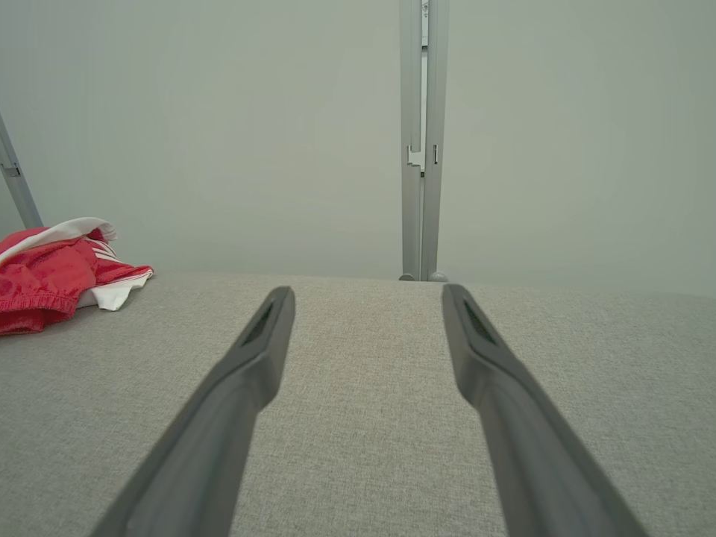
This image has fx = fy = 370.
What's the distance to the surface at [15, 68] from the camera position? Roughly is fine. Don't use digits. Answer: seventy-eight centimetres
how far between the surface at [15, 68] and the surface at [591, 309]
Roughly is fine. Don't use digits. Answer: one hundred twenty centimetres
Which one is more in the foreground, the surface at [400, 283] or the surface at [79, 110]? Answer: the surface at [400, 283]
please estimate depth for the surface at [591, 309]
Roughly is fine. Don't use digits. Answer: forty centimetres
